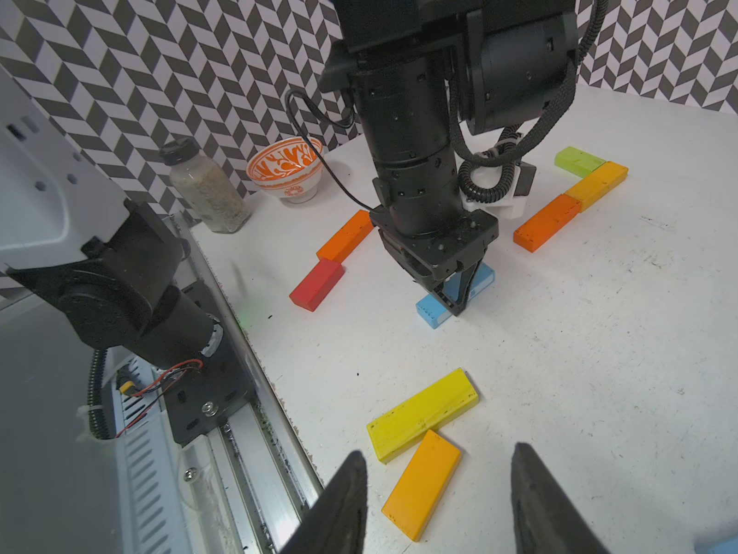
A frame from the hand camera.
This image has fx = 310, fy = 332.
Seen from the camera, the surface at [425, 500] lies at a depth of 20.2 centimetres.
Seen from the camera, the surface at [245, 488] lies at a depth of 25.4 centimetres.
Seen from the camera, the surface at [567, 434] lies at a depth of 20.8 centimetres.
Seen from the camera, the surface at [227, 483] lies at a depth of 25.9 centimetres.
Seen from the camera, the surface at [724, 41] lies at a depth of 37.0 centimetres.
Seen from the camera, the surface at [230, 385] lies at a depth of 30.7 centimetres.
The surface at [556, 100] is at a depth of 16.1 centimetres.
